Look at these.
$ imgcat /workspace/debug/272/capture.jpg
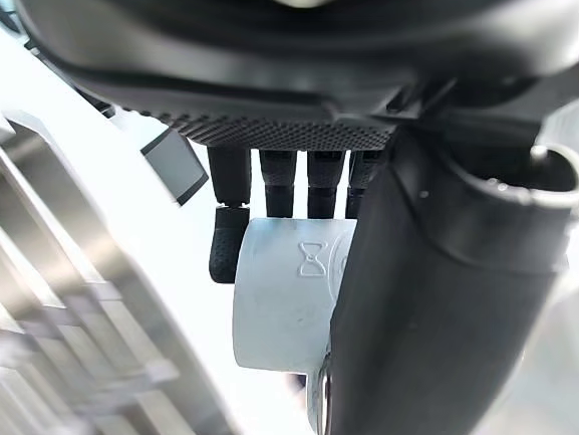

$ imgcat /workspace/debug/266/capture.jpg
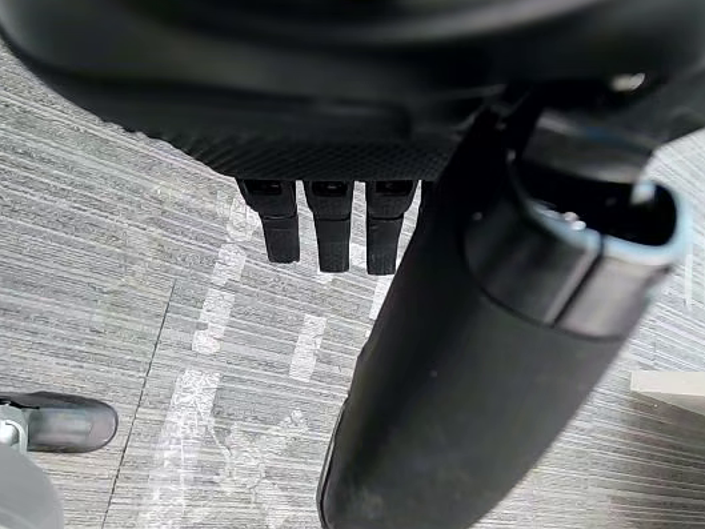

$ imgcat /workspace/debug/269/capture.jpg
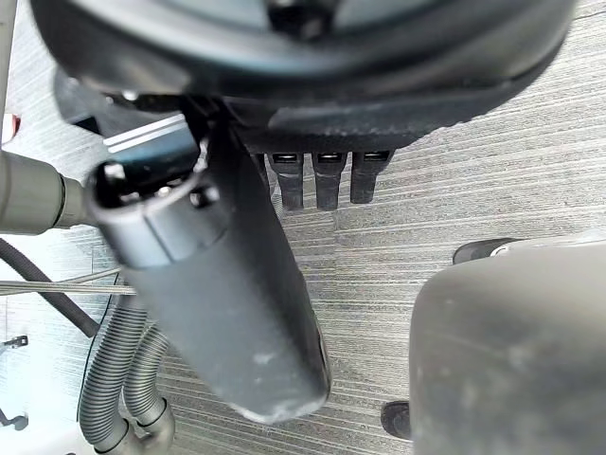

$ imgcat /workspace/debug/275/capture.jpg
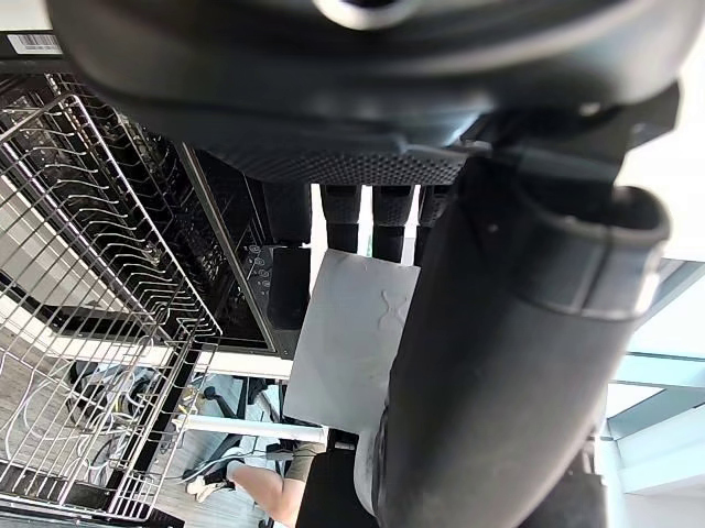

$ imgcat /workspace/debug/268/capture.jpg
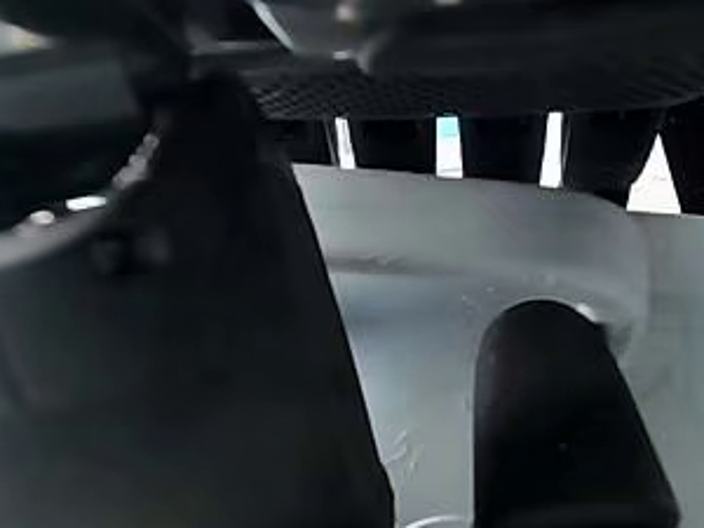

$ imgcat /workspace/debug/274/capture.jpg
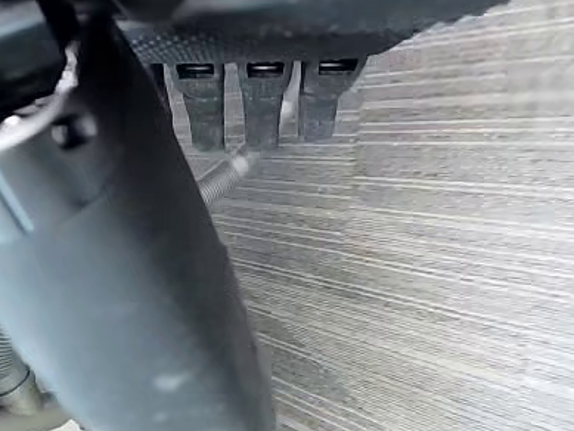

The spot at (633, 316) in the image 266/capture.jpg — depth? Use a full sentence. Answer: From where the picture was taken, the spot at (633, 316) in the image 266/capture.jpg is about 4.9 centimeters away.
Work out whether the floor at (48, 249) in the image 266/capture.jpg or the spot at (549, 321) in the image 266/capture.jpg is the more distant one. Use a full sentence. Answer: Of the pair the floor at (48, 249) in the image 266/capture.jpg and the spot at (549, 321) in the image 266/capture.jpg, the one farther out is the floor at (48, 249) in the image 266/capture.jpg.
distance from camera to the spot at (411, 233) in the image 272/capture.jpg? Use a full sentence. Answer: The camera depth at the spot at (411, 233) in the image 272/capture.jpg is 4.6 centimeters.
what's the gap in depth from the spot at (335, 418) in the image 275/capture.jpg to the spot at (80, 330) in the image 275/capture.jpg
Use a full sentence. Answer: The depth gap between the spot at (335, 418) in the image 275/capture.jpg and the farther spot at (80, 330) in the image 275/capture.jpg is 54.8 centimeters.
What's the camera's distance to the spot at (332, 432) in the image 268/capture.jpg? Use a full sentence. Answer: The spot at (332, 432) in the image 268/capture.jpg is at a depth of 6.2 centimeters.
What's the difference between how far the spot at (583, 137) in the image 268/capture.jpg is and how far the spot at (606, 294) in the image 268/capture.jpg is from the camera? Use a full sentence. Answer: The front-to-back separation from the spot at (606, 294) in the image 268/capture.jpg back to the spot at (583, 137) in the image 268/capture.jpg is 2.5 centimeters.
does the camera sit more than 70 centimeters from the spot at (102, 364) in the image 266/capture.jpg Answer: No.
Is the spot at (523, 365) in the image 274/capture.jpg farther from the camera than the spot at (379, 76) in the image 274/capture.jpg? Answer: No.
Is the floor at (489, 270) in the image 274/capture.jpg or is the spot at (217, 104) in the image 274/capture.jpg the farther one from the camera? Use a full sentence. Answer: From the camera's viewpoint, the farther of the floor at (489, 270) in the image 274/capture.jpg and the spot at (217, 104) in the image 274/capture.jpg is the floor at (489, 270) in the image 274/capture.jpg.
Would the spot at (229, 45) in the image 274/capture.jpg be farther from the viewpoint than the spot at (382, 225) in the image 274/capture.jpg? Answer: No.
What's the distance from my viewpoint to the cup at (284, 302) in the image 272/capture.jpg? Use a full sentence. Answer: The cup at (284, 302) in the image 272/capture.jpg sits 10.6 centimeters from the camera.
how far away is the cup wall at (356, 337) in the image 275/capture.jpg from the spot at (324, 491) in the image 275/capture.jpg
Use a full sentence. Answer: Going straight from the spot at (324, 491) in the image 275/capture.jpg to the cup wall at (356, 337) in the image 275/capture.jpg covers 5.0 centimeters.
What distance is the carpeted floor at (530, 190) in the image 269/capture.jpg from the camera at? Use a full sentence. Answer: Along the camera's viewing axis, the carpeted floor at (530, 190) in the image 269/capture.jpg is 52.5 centimeters out.
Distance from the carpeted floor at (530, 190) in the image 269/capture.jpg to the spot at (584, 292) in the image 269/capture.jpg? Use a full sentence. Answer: The segment joining the spot at (584, 292) in the image 269/capture.jpg and the carpeted floor at (530, 190) in the image 269/capture.jpg has a length of 50.7 centimeters.
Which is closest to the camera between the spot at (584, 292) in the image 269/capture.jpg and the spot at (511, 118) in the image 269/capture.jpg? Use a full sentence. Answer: In the depth comparison of the spot at (584, 292) in the image 269/capture.jpg and the spot at (511, 118) in the image 269/capture.jpg, the closer one is the spot at (584, 292) in the image 269/capture.jpg.
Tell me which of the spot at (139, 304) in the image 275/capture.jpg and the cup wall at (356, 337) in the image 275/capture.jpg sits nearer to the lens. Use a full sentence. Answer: Out of the spot at (139, 304) in the image 275/capture.jpg and the cup wall at (356, 337) in the image 275/capture.jpg, closest to the camera is the cup wall at (356, 337) in the image 275/capture.jpg.
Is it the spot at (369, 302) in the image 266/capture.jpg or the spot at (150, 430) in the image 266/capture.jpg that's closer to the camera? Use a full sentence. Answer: Comparing the spot at (369, 302) in the image 266/capture.jpg with the spot at (150, 430) in the image 266/capture.jpg, the nearer to the camera is the spot at (150, 430) in the image 266/capture.jpg.
